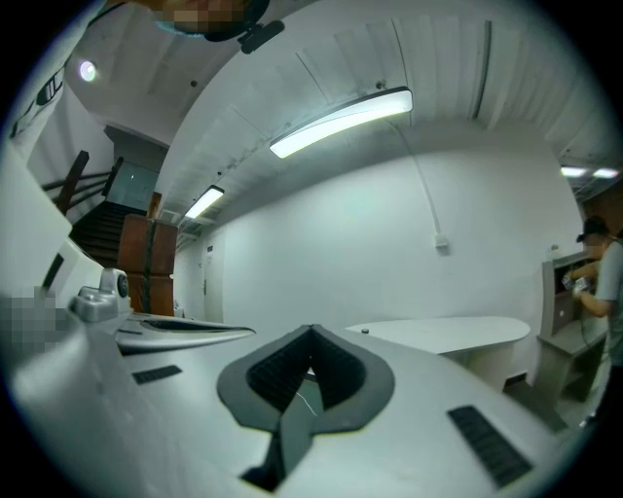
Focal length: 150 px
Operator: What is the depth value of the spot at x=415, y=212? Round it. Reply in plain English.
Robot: The camera sees the spot at x=415, y=212 at a depth of 1.1 m.
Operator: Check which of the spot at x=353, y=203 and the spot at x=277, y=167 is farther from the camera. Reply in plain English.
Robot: Depth comparison of the spot at x=353, y=203 and the spot at x=277, y=167: the farther is the spot at x=277, y=167.
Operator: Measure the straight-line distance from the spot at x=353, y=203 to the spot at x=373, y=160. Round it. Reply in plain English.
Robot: As the crow flies, the spot at x=353, y=203 to the spot at x=373, y=160 is 0.5 m.
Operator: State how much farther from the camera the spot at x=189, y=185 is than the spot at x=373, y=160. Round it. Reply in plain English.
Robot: The additional distance from the camera to the spot at x=189, y=185, beyond the spot at x=373, y=160, is 0.5 m.
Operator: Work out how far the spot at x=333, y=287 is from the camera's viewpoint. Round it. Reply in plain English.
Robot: Relative to the camera, the spot at x=333, y=287 sits at a depth of 1.3 m.
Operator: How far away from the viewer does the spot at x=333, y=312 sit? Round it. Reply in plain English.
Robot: The z-distance from the camera to the spot at x=333, y=312 is 1.3 m.
